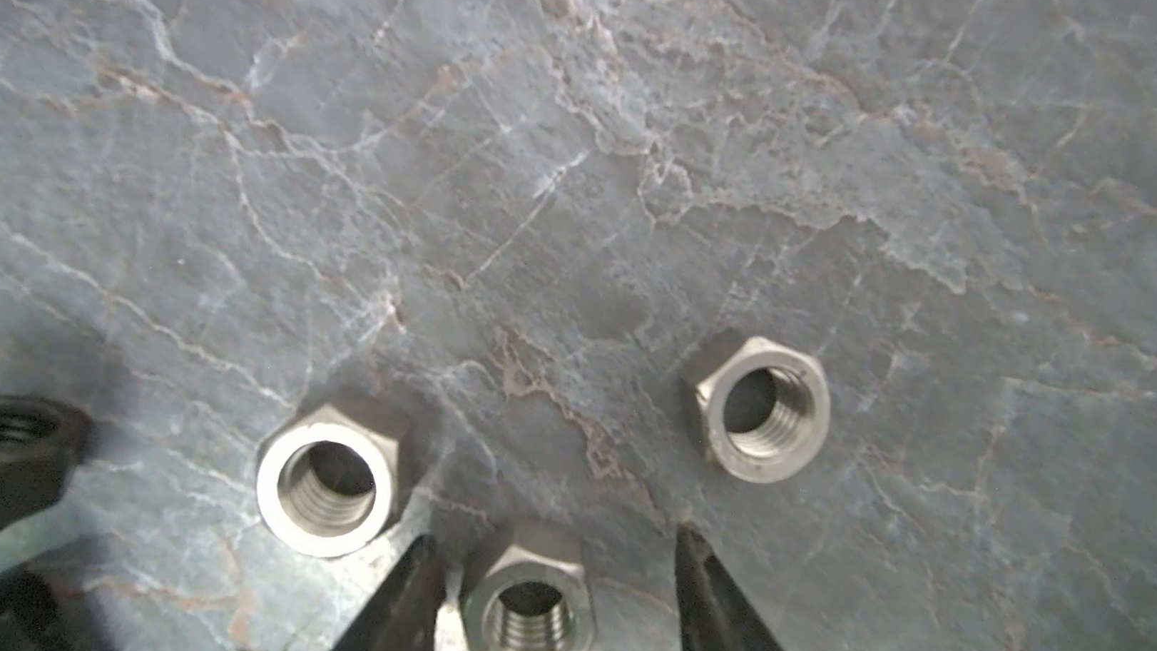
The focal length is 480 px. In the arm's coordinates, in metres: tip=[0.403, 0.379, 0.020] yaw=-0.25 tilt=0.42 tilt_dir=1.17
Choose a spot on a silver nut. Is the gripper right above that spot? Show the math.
Silver nut: at (527, 607)
Going straight down, the gripper lands at: (570, 573)
Gap right in the image ≈ -0.009 m
Gap up in the image ≈ -0.010 m
Image right, in the arm's axes = (cos(yaw), sin(yaw)) = (cos(-0.25), sin(-0.25)) = (0.969, -0.247)
Image up, in the arm's axes = (-sin(yaw), cos(yaw)) = (0.247, 0.969)
Move = gap right × image right + gap up × image up = -0.009 × (0.969, -0.247) + (-0.010) × (0.247, 0.969) = (-0.011, -0.007) m
New position = tip + move = (0.403, 0.379) + (-0.011, -0.007) = (0.392, 0.372) m
Length of the move = √((-0.011)² + (-0.007)²) = 0.013 m
Lined up (within 0.02 m)? 0.013 < 0.02, so yes
